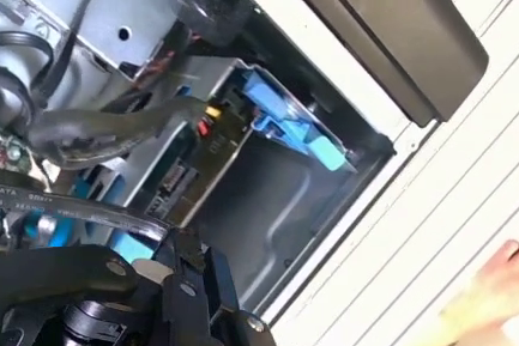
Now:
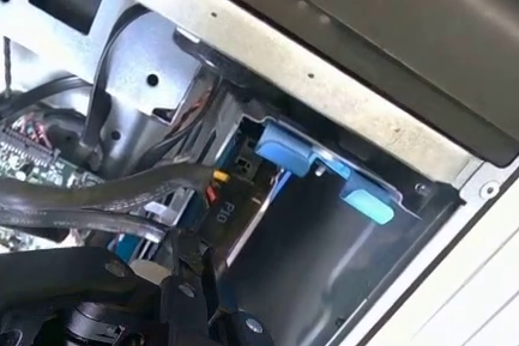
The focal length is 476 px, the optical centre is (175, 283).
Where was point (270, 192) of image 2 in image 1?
[243, 137]
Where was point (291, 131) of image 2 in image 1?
[272, 81]
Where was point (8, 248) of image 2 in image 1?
out of view
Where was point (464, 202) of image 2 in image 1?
[395, 153]
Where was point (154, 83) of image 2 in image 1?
[124, 37]
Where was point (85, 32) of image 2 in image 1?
out of view
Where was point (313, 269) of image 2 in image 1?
[249, 228]
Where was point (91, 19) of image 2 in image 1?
out of view
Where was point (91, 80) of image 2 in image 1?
[64, 23]
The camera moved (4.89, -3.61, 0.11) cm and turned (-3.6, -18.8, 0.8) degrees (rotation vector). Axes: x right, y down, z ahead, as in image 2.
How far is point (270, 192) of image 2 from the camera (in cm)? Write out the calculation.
In image 1: (243, 137)
Lens distortion: small
Without the rotation = (243, 137) rotated by (3.6, 18.8, -0.8) degrees = (418, 83)
Shift in x = 418 - 270 = 148 px
Pixels from centre = 418 - 175 = 243 px
Depth = (focal length * move right - pixels from centre * move ahead) / shift = (476 * 4.89 - 243 * 0.11) / 148 = (2327.64 - 26.73) / 148 = 2300.91 / 148 = 15.5 cm
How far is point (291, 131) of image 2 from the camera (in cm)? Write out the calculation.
In image 1: (272, 81)
Lens distortion: small
Without the rotation = (272, 81) rotated by (3.6, 18.8, -0.8) degrees = (456, 11)
Shift in x = 456 - 291 = 165 px
Pixels from centre = 456 - 175 = 281 px
Depth = (focal length * move right - pixels from centre * move ahead) / shift = (476 * 4.89 - 281 * 0.11) / 165 = (2327.64 - 30.91) / 165 = 2296.73 / 165 = 13.9 cm
